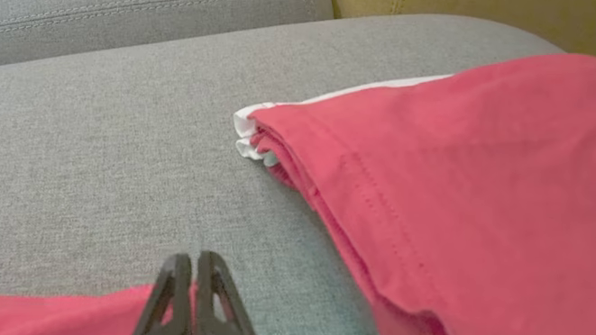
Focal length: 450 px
Would the surface at (89, 276) be more than 37 cm from the camera in this shot? Reply YES or NO.
NO.
I need the actual distance from the surface at (13, 230) to the surface at (563, 290), not the on-screen one.
19 cm.
Between the surface at (13, 230) and the surface at (109, 105), which is at greater depth?
The surface at (109, 105).
Report the depth value at the surface at (563, 290).
13 cm.
